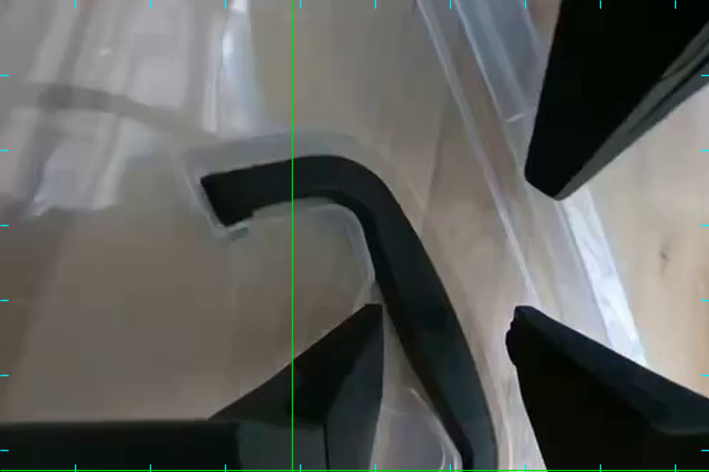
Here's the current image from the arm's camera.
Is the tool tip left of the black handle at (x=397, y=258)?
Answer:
No
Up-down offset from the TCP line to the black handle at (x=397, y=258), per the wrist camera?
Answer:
The TCP, moving up or down in the tool frame to center on the black handle at (x=397, y=258), needs to go 1.1 centimeters up.
